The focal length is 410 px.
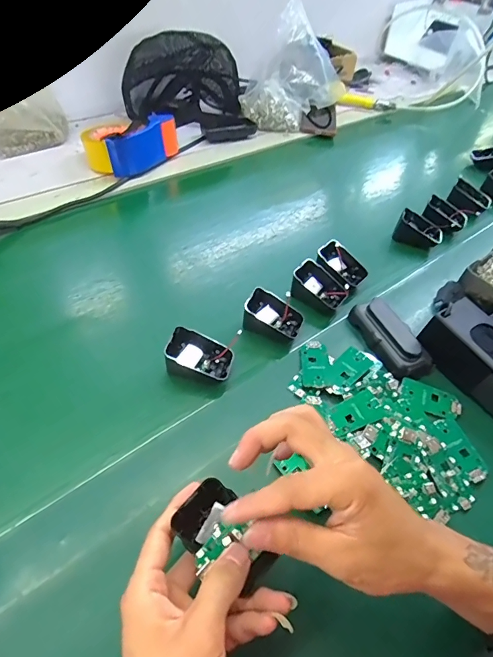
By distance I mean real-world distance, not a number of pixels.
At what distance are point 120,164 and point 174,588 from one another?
61.6 cm

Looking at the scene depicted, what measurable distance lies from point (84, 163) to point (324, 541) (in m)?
0.709

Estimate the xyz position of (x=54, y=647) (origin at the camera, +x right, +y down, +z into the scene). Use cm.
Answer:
(-13.0, 21.6, 27.8)

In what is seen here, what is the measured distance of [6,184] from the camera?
25.75 inches

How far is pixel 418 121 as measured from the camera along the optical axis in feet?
3.339

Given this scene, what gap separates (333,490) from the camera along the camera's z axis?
0.237 metres

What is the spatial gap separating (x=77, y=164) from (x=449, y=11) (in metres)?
1.246

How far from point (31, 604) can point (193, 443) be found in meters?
0.161

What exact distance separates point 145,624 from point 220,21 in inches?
64.00

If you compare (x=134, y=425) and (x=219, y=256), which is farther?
(x=219, y=256)

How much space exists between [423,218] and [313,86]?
1.204ft

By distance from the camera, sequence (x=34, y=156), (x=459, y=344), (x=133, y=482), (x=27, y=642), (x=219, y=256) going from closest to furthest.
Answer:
(x=27, y=642) → (x=133, y=482) → (x=459, y=344) → (x=219, y=256) → (x=34, y=156)

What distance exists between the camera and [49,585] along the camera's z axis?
11.60 inches

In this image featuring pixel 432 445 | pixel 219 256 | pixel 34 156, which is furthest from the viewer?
pixel 34 156

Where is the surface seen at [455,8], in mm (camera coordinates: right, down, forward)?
(630, -967, 1237)

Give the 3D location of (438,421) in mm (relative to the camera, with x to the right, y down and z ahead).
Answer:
(197, 96, 421)

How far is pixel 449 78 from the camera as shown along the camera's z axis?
45.37 inches

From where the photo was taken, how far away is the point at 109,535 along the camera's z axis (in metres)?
0.320

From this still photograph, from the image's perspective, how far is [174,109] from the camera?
2.779 ft

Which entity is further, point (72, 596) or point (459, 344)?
point (459, 344)

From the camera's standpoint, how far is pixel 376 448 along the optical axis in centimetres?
38.8

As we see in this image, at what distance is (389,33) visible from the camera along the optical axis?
1.237m

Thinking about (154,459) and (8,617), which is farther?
(154,459)
